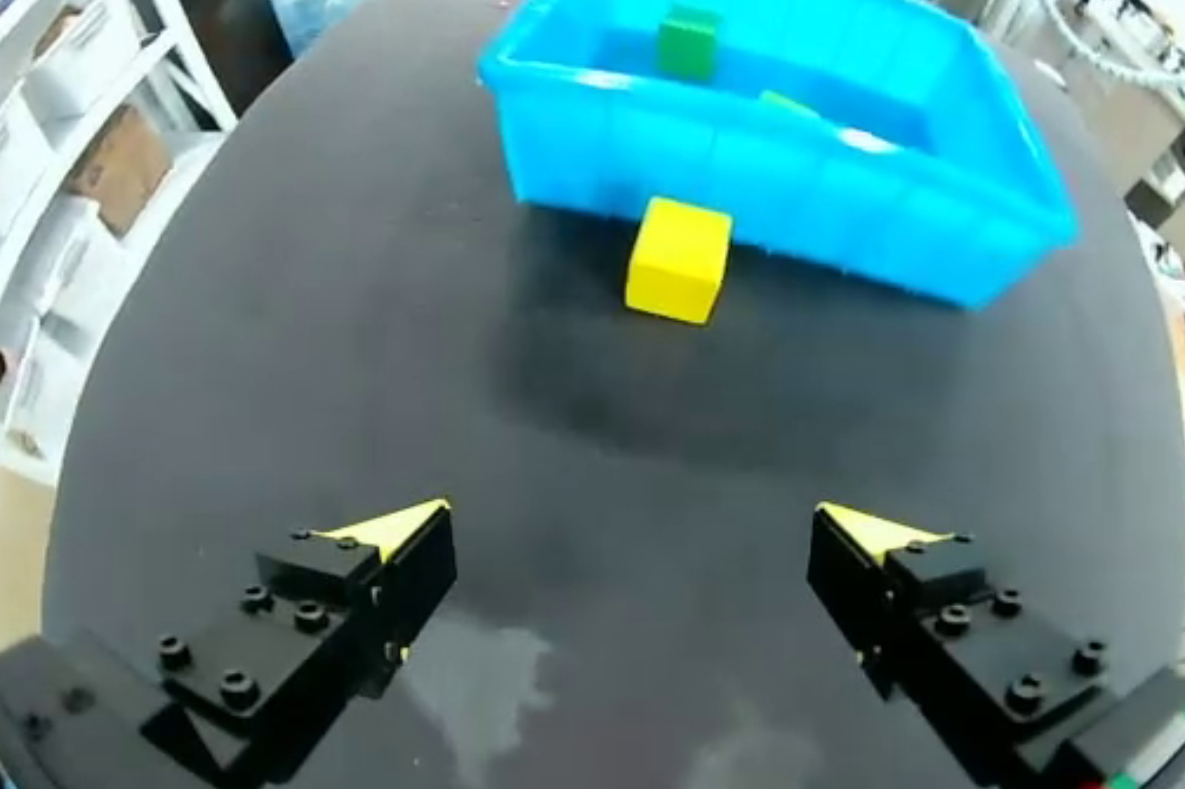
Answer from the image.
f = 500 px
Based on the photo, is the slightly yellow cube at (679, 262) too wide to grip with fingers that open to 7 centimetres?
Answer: no
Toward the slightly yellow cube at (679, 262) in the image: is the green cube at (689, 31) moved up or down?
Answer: down
